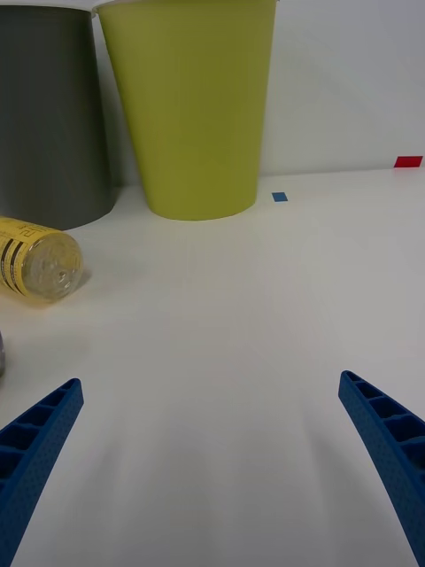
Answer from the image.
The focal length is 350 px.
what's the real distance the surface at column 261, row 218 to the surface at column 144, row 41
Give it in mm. about 228 millimeters
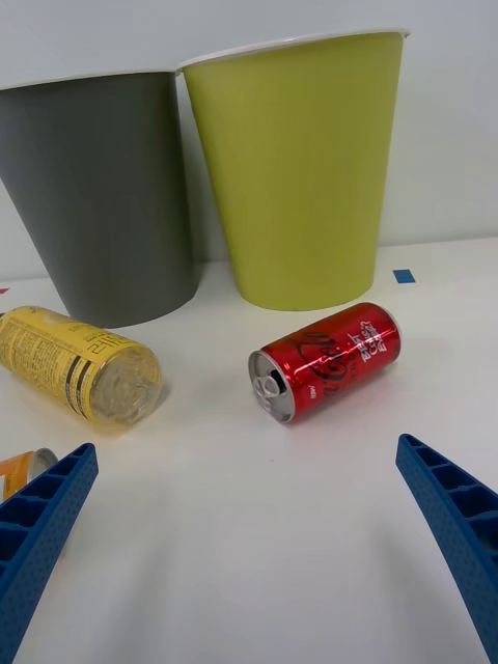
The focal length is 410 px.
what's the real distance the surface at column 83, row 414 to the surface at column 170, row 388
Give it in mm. about 77 millimeters
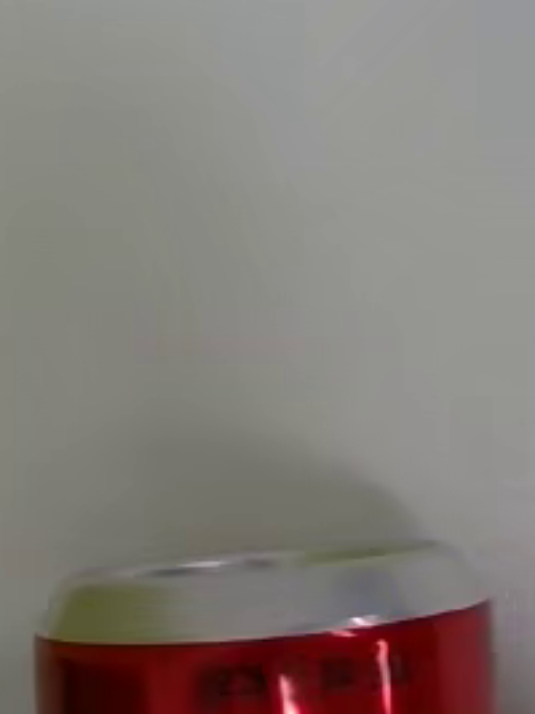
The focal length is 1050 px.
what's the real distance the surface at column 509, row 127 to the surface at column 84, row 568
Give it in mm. about 88 millimeters
